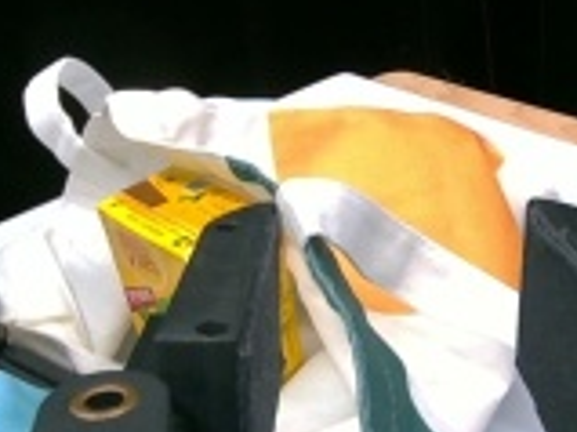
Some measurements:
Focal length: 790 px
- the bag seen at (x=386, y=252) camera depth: 10.5 inches
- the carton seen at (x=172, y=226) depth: 11.1 inches
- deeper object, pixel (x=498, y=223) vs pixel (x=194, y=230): Pixel (x=498, y=223)
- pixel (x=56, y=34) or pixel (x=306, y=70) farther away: Pixel (x=306, y=70)
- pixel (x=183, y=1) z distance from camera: 49.2 inches
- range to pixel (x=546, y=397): 3.6 inches
